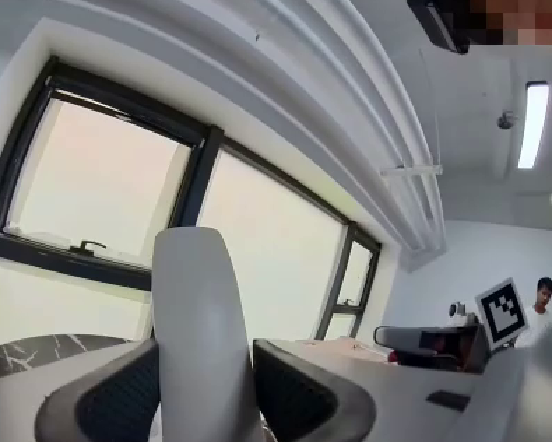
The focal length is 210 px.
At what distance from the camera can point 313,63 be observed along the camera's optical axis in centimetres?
85.5

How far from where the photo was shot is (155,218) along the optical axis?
37.81 inches

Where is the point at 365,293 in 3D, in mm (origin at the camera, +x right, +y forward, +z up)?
(1151, 2621, -868)

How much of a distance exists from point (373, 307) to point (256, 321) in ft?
5.68

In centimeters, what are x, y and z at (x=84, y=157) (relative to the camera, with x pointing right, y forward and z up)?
(-85.4, 69.6, 32.7)

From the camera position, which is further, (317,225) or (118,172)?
(317,225)

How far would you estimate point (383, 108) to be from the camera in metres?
1.04

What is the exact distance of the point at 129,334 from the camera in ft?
2.73

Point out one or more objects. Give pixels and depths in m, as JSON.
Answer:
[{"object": "handset", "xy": [199, 300], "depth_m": 0.095}]

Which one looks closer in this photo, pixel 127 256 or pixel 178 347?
pixel 178 347

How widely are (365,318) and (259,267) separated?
6.000ft

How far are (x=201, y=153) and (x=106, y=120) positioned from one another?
0.52 meters

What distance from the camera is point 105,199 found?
0.78 meters

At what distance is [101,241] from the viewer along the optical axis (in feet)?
2.50

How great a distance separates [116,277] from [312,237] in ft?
5.00

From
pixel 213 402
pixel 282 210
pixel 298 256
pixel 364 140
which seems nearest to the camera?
pixel 213 402

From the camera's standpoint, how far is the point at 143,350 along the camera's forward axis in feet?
0.23

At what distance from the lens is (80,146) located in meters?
0.68
